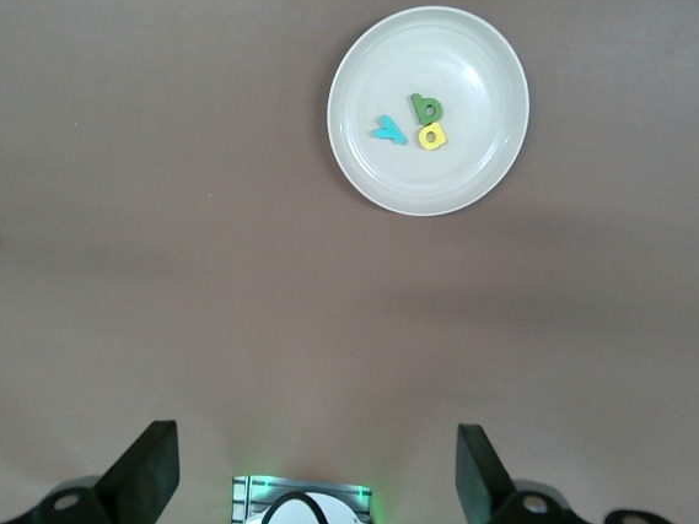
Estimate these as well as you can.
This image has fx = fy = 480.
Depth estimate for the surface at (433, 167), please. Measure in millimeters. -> 500
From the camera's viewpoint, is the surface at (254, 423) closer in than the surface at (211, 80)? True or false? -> false
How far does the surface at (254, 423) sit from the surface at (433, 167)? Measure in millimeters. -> 401
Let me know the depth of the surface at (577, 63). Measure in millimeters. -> 467
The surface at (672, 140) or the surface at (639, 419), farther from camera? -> surface at (639, 419)
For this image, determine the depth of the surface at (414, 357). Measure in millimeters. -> 590
